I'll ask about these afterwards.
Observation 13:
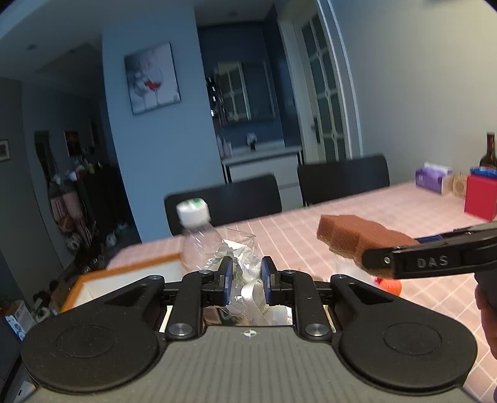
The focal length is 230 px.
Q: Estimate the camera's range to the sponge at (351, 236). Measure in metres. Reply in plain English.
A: Measured from the camera, the sponge at (351, 236) is 0.24 meters away.
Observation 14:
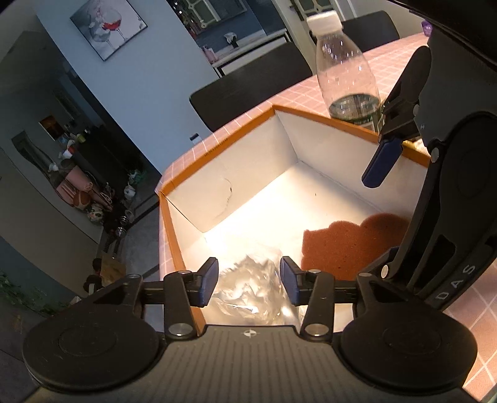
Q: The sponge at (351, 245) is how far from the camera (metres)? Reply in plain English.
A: The depth of the sponge at (351, 245) is 0.23 meters.
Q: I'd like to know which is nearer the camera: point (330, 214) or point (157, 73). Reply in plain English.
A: From the camera's viewpoint, the closer of point (330, 214) and point (157, 73) is point (330, 214).
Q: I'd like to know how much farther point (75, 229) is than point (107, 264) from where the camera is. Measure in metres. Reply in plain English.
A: The additional distance from the camera to point (75, 229), beyond point (107, 264), is 0.36 meters.
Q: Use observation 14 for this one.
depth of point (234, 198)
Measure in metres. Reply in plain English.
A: From the look of it, point (234, 198) is 0.37 meters from the camera.
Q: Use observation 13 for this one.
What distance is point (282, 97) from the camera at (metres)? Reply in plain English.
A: Point (282, 97) appears at a camera distance of 2.26 meters.
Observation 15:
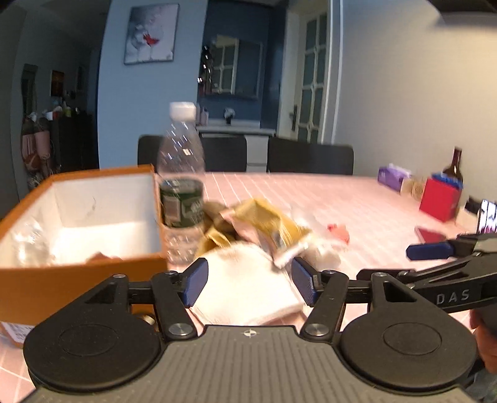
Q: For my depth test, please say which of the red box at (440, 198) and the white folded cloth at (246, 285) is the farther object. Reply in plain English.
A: Given the red box at (440, 198) and the white folded cloth at (246, 285), the farther one from the lens is the red box.
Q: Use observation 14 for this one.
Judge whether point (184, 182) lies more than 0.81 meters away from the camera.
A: No.
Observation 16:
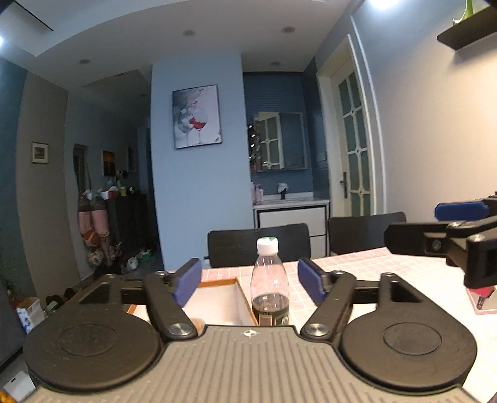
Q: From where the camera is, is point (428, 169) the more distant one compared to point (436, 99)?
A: Yes.
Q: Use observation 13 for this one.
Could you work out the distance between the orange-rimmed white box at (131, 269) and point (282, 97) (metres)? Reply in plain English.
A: The real-world distance between the orange-rimmed white box at (131, 269) and point (282, 97) is approximately 2.35 meters.
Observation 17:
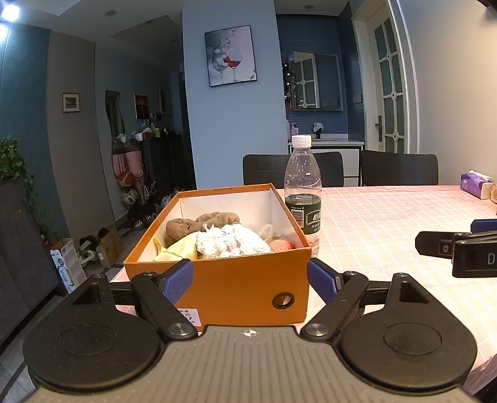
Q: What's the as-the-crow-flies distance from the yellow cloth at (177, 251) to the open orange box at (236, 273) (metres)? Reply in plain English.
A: The open orange box at (236, 273) lies at a distance from the yellow cloth at (177, 251) of about 0.10 meters.
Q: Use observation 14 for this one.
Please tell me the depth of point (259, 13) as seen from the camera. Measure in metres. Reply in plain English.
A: In camera coordinates, point (259, 13) has a depth of 1.73 meters.
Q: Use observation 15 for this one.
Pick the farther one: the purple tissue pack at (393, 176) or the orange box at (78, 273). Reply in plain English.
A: Of the purple tissue pack at (393, 176) and the orange box at (78, 273), the more remote from the camera is the purple tissue pack.
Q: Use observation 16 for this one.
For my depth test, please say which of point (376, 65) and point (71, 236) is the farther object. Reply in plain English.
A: Comparing how far point (376, 65) and point (71, 236) are from the camera, the farther is point (71, 236).
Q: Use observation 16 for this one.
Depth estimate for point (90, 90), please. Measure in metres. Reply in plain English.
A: The distance between the camera and point (90, 90) comes out to 2.18 meters.
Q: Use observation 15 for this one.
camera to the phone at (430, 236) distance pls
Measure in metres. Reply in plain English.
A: The phone at (430, 236) is at a depth of 0.46 meters.
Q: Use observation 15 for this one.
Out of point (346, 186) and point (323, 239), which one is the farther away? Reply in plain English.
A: Of point (346, 186) and point (323, 239), the one sitting further away is point (346, 186).
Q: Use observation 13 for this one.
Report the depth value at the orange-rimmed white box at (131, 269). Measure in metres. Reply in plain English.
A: The image puts the orange-rimmed white box at (131, 269) at a depth of 0.37 meters.
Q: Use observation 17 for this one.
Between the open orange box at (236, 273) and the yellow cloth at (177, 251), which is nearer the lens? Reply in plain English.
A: Comparing the yellow cloth at (177, 251) and the open orange box at (236, 273), the smaller distance from the camera belongs to the open orange box.
